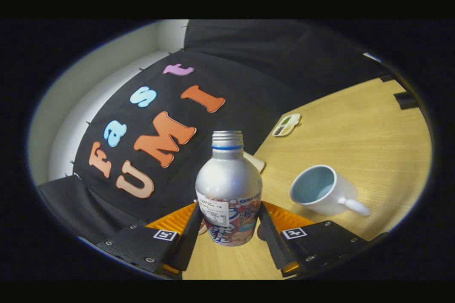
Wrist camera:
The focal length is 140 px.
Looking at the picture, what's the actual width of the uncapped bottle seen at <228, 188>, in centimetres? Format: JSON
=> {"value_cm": 5.6}
